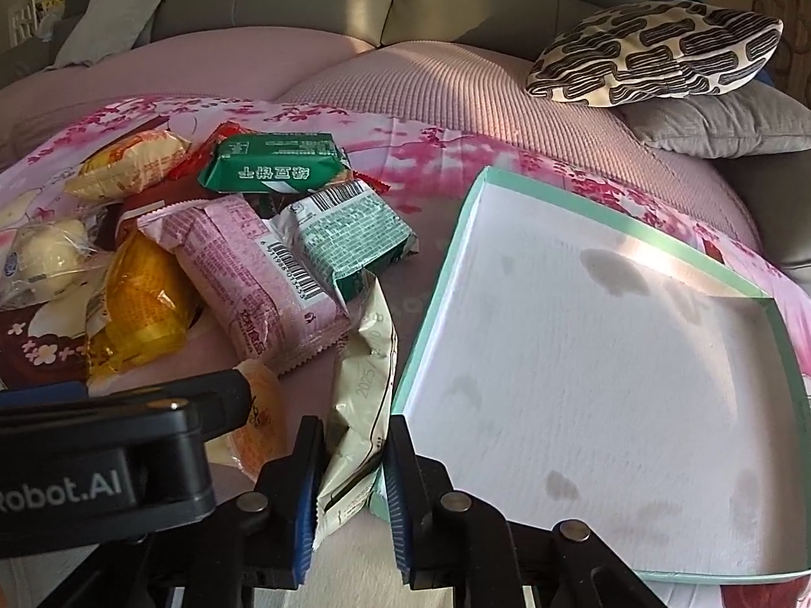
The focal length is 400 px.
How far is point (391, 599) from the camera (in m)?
0.12
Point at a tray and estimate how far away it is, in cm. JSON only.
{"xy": [591, 370], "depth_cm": 18.1}
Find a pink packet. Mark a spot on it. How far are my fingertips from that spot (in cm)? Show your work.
Where the fingertips would meet: at (350, 432), depth ≈ 12.9 cm
Pink packet: at (278, 315), depth ≈ 16.6 cm
Ahead = object depth − fingertip depth = 16.6 − 12.9 = 3.7 cm
Right of the fingertips ≈ -3.0 cm
Down from the fingertips ≈ -4.0 cm
Distance = √(ahead² + right² + down²) = √(3.7² + (-3.0)² + (-4.0)²) = 6.2 cm
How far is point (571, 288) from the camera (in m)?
0.22
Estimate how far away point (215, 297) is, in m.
0.17
